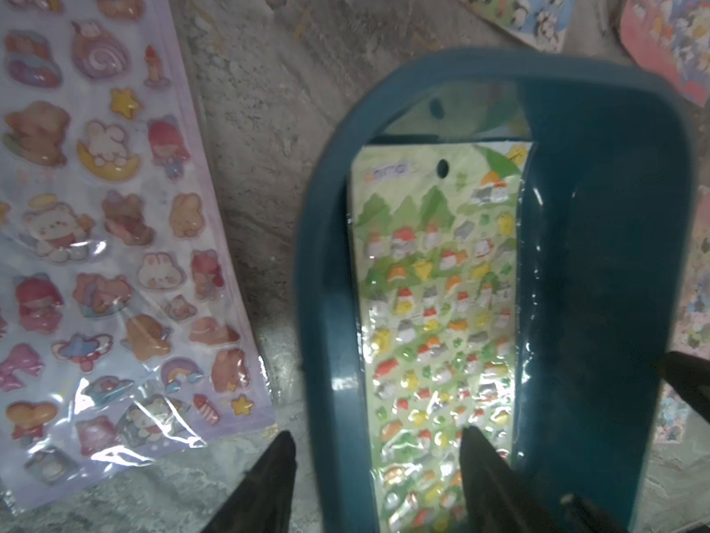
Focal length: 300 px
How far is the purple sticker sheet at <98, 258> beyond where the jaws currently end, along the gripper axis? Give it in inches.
Approximately 1.4 inches.
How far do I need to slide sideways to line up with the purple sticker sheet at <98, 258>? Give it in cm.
10.0 centimetres left.
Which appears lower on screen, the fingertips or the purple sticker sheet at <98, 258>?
The fingertips.
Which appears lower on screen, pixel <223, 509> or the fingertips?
Pixel <223, 509>.
